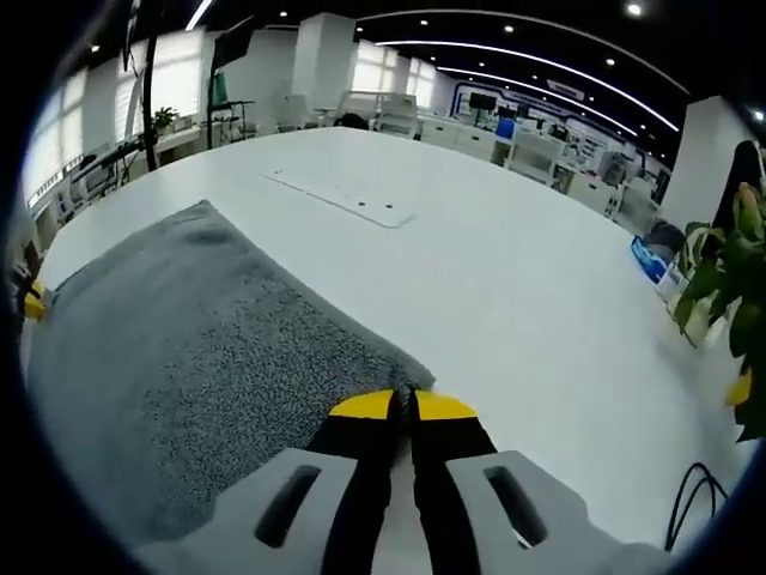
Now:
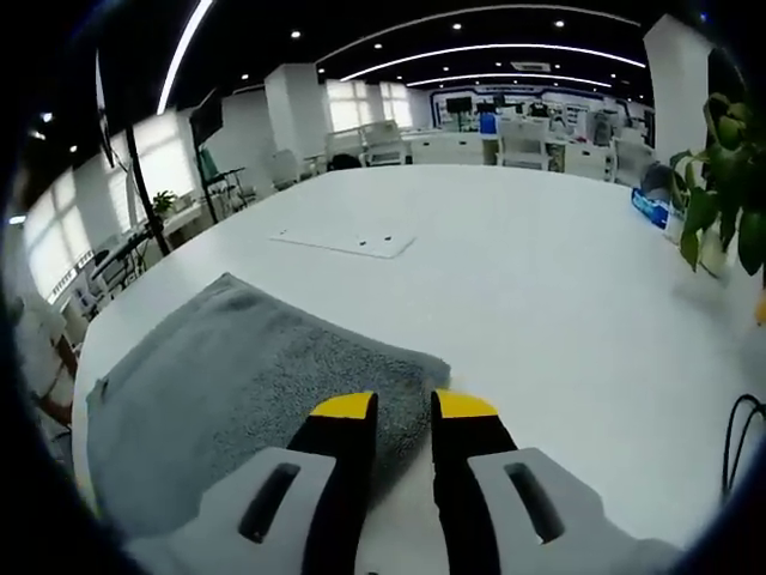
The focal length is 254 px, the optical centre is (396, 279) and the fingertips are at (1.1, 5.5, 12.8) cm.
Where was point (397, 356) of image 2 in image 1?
[379, 350]
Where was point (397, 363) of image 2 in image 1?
[378, 359]
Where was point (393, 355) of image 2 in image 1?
[374, 347]
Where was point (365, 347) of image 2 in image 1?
[342, 328]
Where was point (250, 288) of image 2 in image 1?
[225, 222]
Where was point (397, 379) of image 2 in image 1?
[376, 378]
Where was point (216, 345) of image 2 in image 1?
[175, 280]
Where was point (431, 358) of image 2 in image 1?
[414, 363]
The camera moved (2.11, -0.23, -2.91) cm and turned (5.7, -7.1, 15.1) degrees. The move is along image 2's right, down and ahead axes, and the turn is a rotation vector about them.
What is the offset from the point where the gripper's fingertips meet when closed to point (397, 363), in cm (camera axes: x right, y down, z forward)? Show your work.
In image 1: (378, 359)
Lens distortion: small
With the camera's turn undone = (378, 359) rotated by (-5.7, 7.1, -15.1) degrees = (435, 386)
Parallax in x = 435 - 397 = 38 px
Pixels from centre = 435 - 396 = 39 px
Depth = (focal length * move right - pixels from centre * move ahead) / parallax = (254 * 2.11 - 39 * (-2.91)) / 38 = (535.94 - (-113.49)) / 38 = 649.43 / 38 = 17.1 cm
Right of the camera: about 0.1 cm
Down from the camera: about 5.9 cm
Offset = (right, down, depth) - fingertips = (0.1, 5.9, 17.1) - (1.1, 5.5, 12.8) = (-1.0, 0.4, 4.3) cm
Between the fingers? no
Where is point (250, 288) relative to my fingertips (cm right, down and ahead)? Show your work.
In image 1: (225, 222)
Lens distortion: too large to triangulate
Depth by eye: about 28.7 cm
Right of the camera: about -18.7 cm
Down from the camera: about 1.1 cm
Offset = (right, down, depth) - fingertips = (-18.7, 1.1, 28.7) - (1.1, 5.5, 12.8) = (-19.8, -4.4, 15.9) cm
Between the fingers? no
